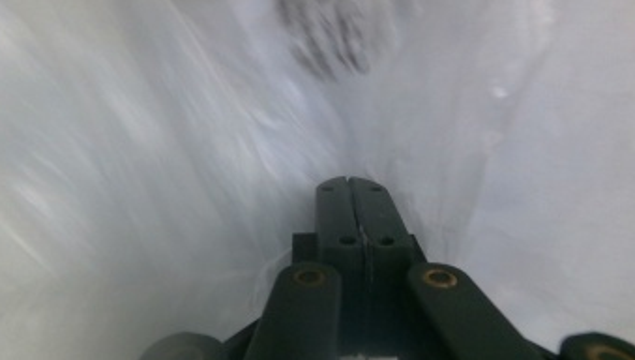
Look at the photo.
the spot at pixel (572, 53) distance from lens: 6.1 inches
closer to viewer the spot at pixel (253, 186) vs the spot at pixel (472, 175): the spot at pixel (253, 186)
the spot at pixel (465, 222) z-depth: 5.8 inches
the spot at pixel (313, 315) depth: 2.4 inches
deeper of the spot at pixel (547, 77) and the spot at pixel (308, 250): the spot at pixel (547, 77)
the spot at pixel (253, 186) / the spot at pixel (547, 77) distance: 4.6 inches
